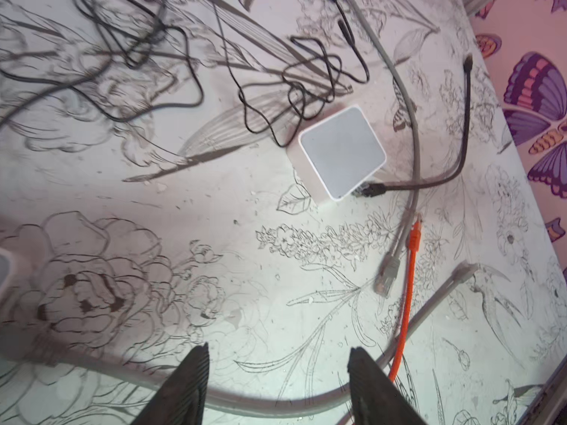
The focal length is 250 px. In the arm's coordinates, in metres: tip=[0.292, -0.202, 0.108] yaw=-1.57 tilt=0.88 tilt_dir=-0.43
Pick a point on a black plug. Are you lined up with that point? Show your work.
Black plug: pixel (372, 190)
Going straight down, the gripper lands at: (212, 336)
Error right in the picture ≈ 0.157 m
Error up in the picture ≈ 0.129 m
Picture right, in the arm's axes = (cos(yaw), sin(yaw)) = (cos(-1.57), sin(-1.57)) = (0.001, -1.000)
Picture up, in the arm's axes = (-sin(yaw), cos(yaw)) = (1.000, 0.001)
Move = error right × picture right + error up × picture up = 0.157 × (0.001, -1.000) + 0.129 × (1.000, 0.001) = (0.129, -0.157) m
Target = tip + move = (0.292, -0.202) + (0.129, -0.157) = (0.421, -0.359) m
Distance to move = √(0.129² + (-0.157)²) = 0.203 m
Lined up (within 0.02 m)? 0.203 ≥ 0.02, so no
